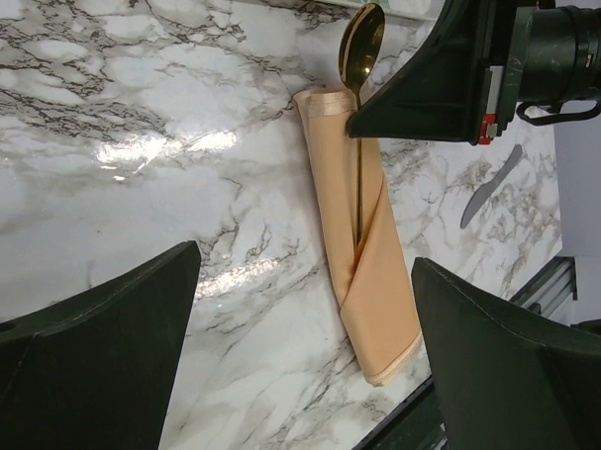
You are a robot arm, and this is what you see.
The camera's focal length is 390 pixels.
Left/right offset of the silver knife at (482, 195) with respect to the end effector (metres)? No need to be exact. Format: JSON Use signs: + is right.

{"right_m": 0.23}

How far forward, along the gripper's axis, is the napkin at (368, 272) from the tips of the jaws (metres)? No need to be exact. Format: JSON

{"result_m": 0.09}

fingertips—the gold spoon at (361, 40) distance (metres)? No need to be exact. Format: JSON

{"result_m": 0.17}

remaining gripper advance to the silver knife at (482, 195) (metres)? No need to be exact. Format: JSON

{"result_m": 0.27}

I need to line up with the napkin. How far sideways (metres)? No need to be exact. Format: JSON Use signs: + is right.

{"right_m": 0.05}

